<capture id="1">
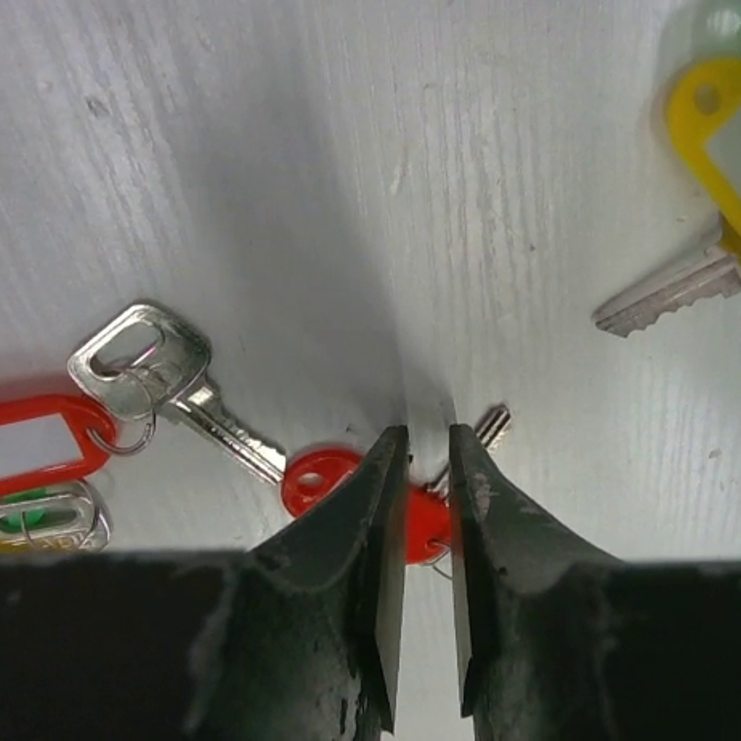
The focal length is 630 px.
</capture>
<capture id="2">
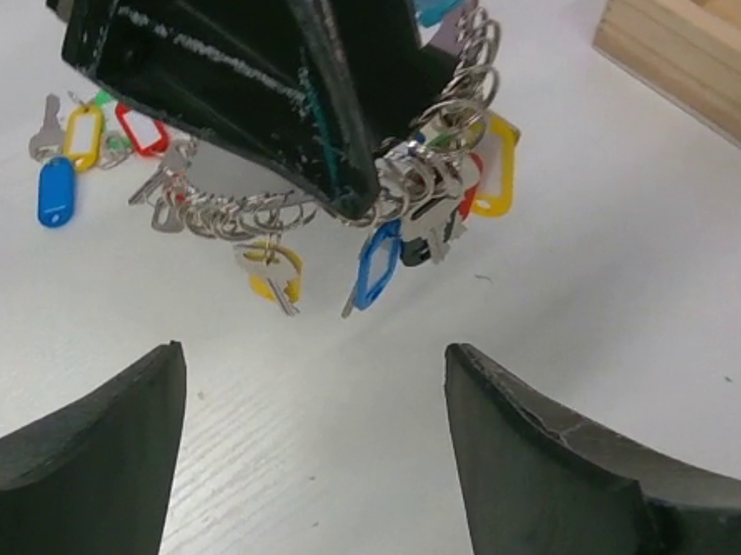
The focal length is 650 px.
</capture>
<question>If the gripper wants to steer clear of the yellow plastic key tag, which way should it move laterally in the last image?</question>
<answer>right</answer>
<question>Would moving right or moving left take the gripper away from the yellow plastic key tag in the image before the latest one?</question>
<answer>left</answer>
